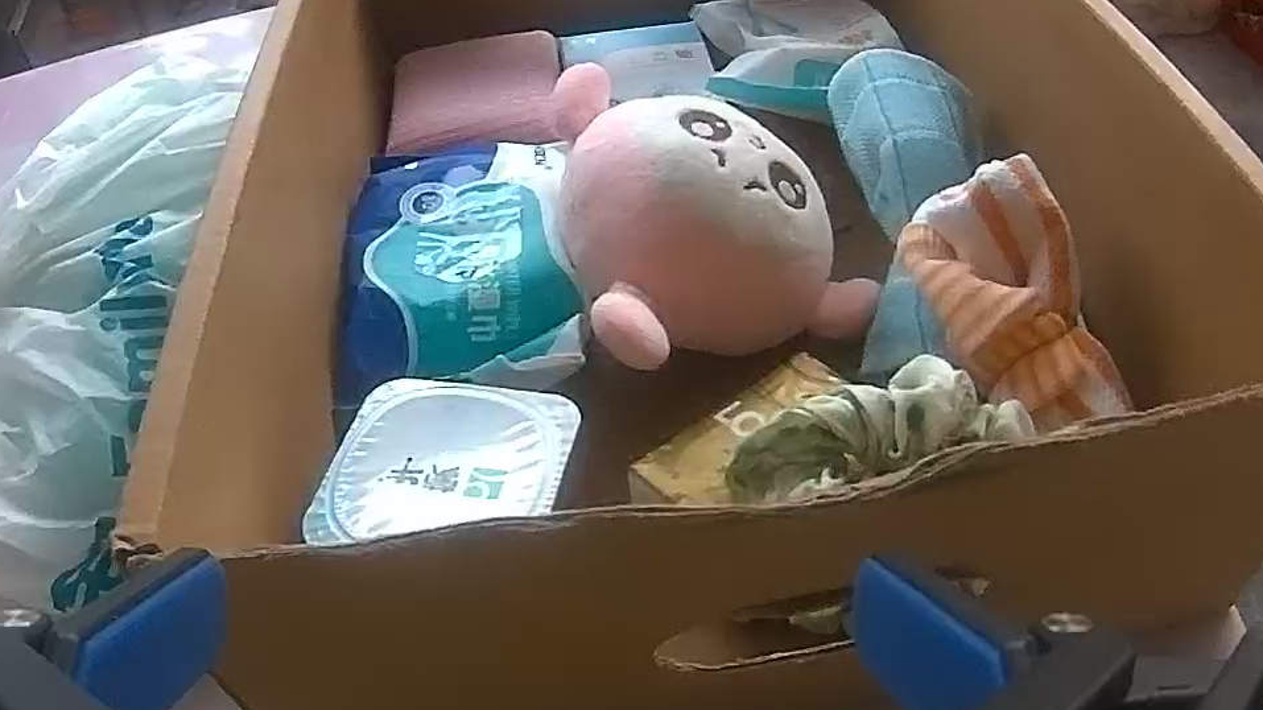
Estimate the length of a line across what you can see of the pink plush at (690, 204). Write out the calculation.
Real size: about 8.9 cm
Edges: (559, 225), (816, 185)
Apparent size = sqrt((816 - 559)^2 + (225 - 185)^2) = 260 px
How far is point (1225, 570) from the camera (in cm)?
21.1
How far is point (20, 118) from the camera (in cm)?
63.0
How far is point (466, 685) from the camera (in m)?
0.233
